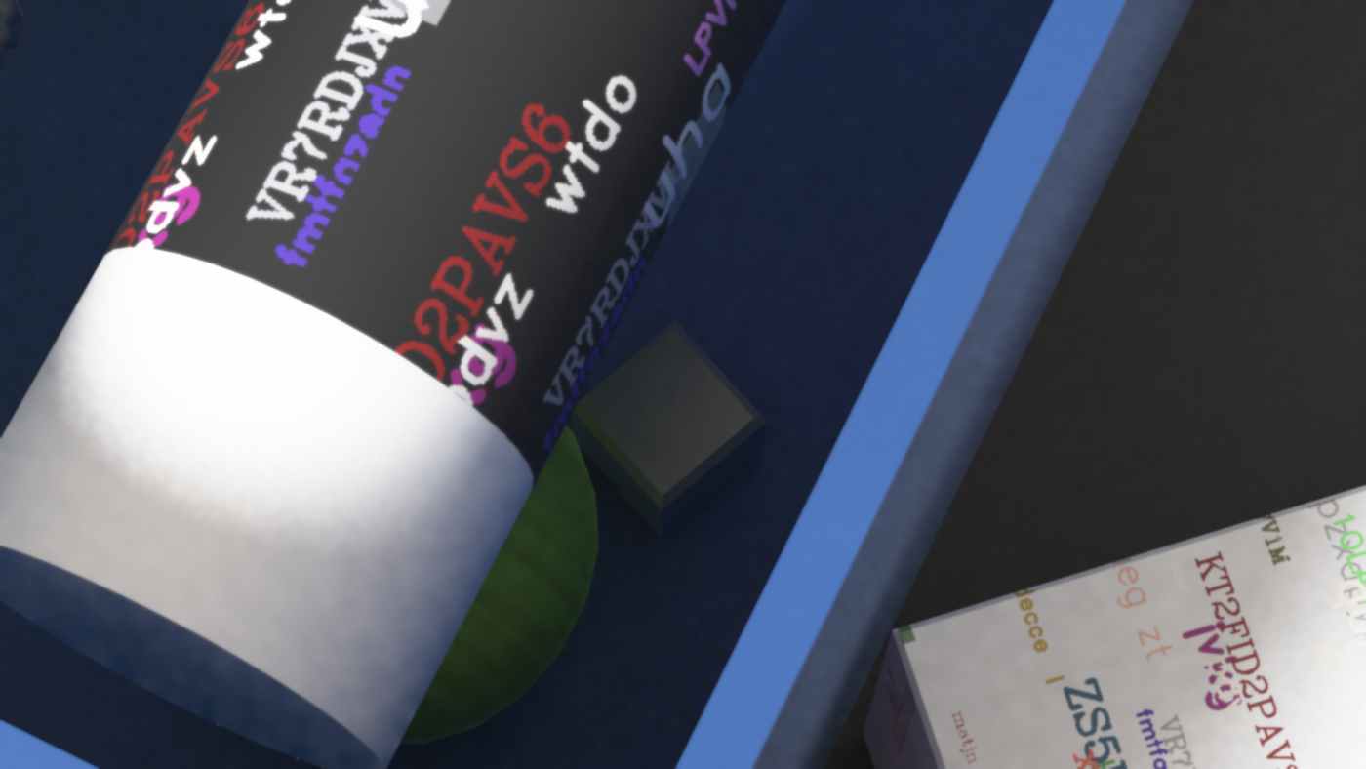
The camera depth at pixel (x=39, y=178) is 22.0 inches.
Seen from the camera, of pixel (x=1179, y=344) and pixel (x=1170, y=652) the further one is pixel (x=1179, y=344).
The camera is separated from pixel (x=661, y=376) by 20.9 inches.
The depth of pixel (x=514, y=193) is 17.2 inches.
The distance of pixel (x=661, y=376) from pixel (x=1179, y=344) is about 3.3 inches.
As far as I can tell, pixel (x=1034, y=577) is 21.5 inches from the camera.
Pixel (x=39, y=178) lies at a distance from pixel (x=1170, y=652) of about 7.7 inches.
